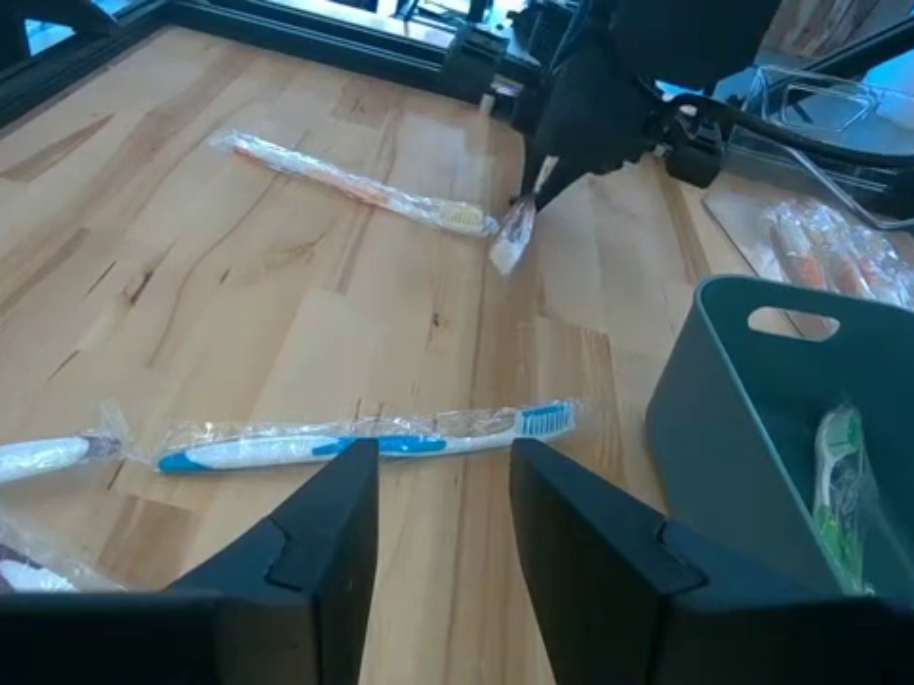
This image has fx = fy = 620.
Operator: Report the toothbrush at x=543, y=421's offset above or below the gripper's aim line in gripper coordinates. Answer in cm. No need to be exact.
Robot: The gripper should go 8 cm down.
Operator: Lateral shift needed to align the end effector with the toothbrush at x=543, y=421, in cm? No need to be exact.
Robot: I'd say 6 cm right.
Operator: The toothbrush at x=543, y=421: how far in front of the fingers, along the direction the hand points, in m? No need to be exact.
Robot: Around 0.16 m forward.
